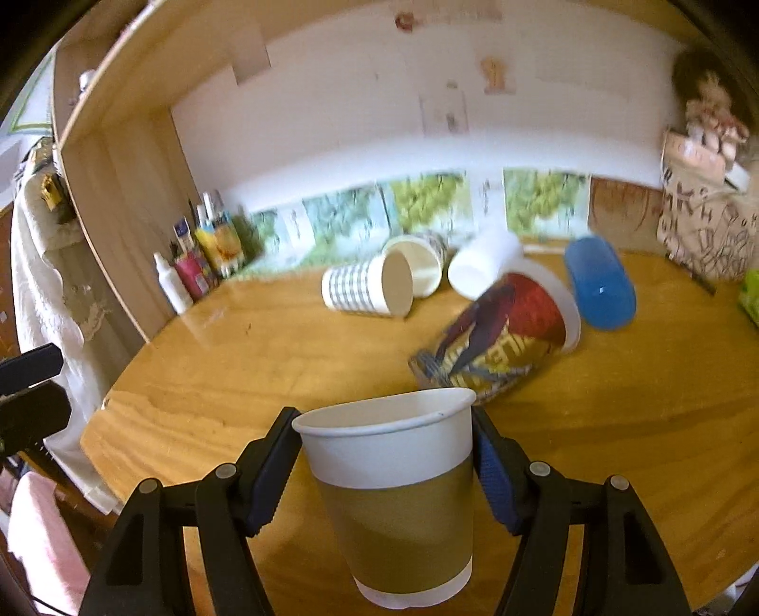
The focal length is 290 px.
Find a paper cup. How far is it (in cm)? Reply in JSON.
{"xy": [378, 285], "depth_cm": 27.4}
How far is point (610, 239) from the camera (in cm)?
36.2
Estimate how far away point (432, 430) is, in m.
0.077
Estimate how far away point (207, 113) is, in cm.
38.5
